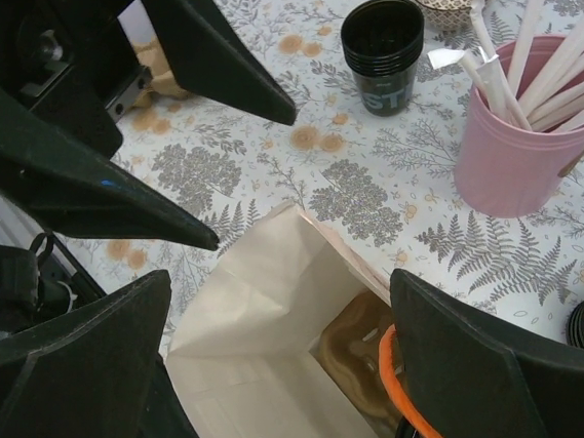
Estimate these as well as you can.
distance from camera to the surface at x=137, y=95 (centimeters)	21.6
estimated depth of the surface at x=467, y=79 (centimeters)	53.0
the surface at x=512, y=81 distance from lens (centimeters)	36.6
